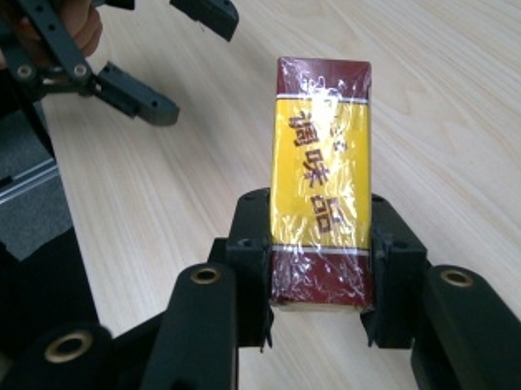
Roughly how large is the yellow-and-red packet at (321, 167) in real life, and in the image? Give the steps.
True size ≈ 6.2 cm
Edge pixels: (321, 60), (321, 306)
Size in the image = 306 - 60 = 246 px
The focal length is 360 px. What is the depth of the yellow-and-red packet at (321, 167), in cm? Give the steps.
Depth = focal length * true size / size in the image = 360 * 6.2 / 246 = 9.1 cm
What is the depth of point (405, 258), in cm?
7.4
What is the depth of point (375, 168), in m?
0.230
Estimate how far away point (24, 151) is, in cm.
121.1
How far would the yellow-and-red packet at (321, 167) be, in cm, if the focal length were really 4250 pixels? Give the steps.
Depth = focal length * true size / size in the image = 4250 * 6.2 / 246 = 107.1 cm
